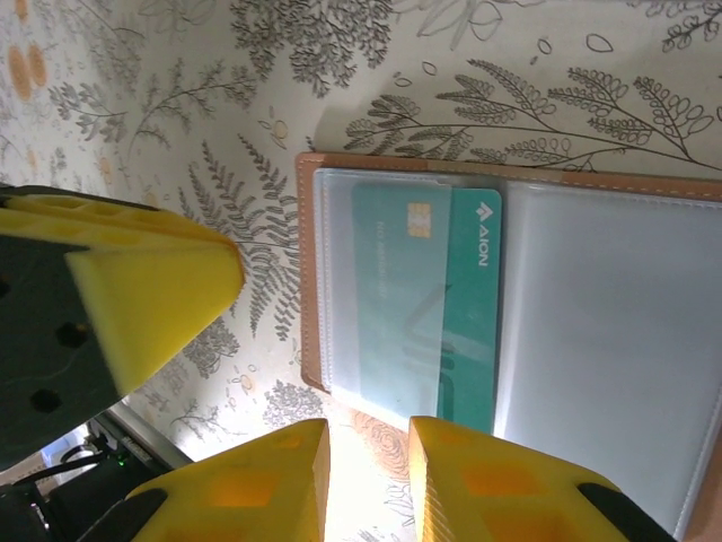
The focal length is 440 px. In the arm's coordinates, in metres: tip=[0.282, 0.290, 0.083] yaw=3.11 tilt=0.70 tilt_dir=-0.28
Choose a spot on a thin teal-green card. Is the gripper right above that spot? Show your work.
Thin teal-green card: pixel (395, 304)
Where the gripper would land: (484, 345)
Offset right in the picture ≈ -0.034 m
Offset up in the picture ≈ 0.006 m
Picture right, in the arm's axes = (cos(yaw), sin(yaw)) = (cos(3.11), sin(3.11)) = (-1.000, 0.032)
Picture up, in the arm's axes = (-sin(yaw), cos(yaw)) = (-0.032, -1.000)
Move = offset right * picture right + offset up * picture up = -0.034 * (-1.000, 0.032) + 0.006 * (-0.032, -1.000) = (0.034, -0.007) m
Goal = tip + move = (0.282, 0.290) + (0.034, -0.007) = (0.316, 0.283) m
Distance to move = sqrt(0.034^2 + (-0.007)^2) = 0.035 m
Lined up (within 0.02 m)? 0.035 >= 0.02, so no
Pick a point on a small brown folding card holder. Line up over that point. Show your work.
Small brown folding card holder: pixel (307, 283)
Where the gripper would land: (484, 345)
Offset right in the picture ≈ -0.083 m
Offset up in the picture ≈ 0.003 m
Picture right, in the arm's axes = (cos(yaw), sin(yaw)) = (cos(3.11), sin(3.11)) = (-1.000, 0.032)
Picture up, in the arm's axes = (-sin(yaw), cos(yaw)) = (-0.032, -1.000)
Move = offset right * picture right + offset up * picture up = -0.083 * (-1.000, 0.032) + 0.003 * (-0.032, -1.000) = (0.083, -0.006) m
Goal = tip + move = (0.282, 0.290) + (0.083, -0.006) = (0.365, 0.284) m
Distance to move = sqrt(0.083^2 + (-0.006)^2) = 0.083 m
Lined up to begin with (within 0.02 m)? 0.083 >= 0.02, so no
